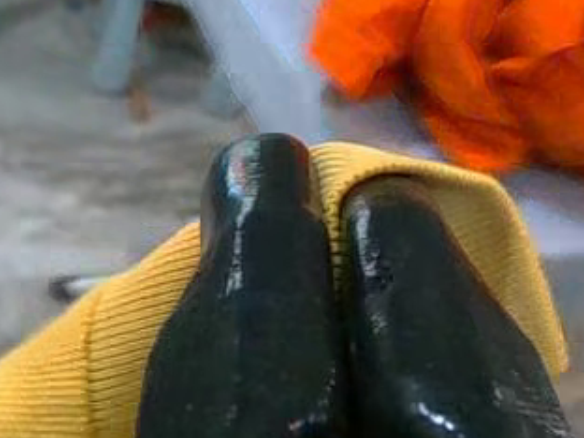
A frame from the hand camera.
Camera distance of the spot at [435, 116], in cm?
36.4 cm

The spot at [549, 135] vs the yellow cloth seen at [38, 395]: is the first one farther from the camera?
yes

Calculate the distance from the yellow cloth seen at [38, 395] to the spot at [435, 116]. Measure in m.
0.295 m

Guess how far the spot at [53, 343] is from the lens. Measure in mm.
99 mm

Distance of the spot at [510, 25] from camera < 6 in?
no

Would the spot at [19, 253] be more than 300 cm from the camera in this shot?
no

